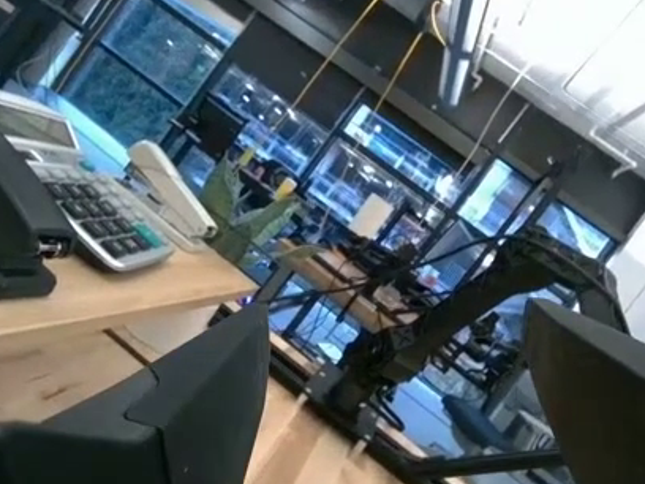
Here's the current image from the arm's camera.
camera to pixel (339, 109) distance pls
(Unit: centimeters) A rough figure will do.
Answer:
Depth: 393 cm.
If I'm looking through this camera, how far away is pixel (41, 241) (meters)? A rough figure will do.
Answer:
It's 0.25 m away.
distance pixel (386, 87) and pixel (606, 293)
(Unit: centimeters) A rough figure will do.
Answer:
Just about 360 cm.
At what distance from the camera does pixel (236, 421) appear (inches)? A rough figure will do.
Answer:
The camera is 3 in from pixel (236, 421).
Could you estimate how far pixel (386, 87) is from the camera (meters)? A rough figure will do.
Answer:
Approximately 3.94 m.
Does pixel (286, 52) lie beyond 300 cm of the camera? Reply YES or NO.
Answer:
YES
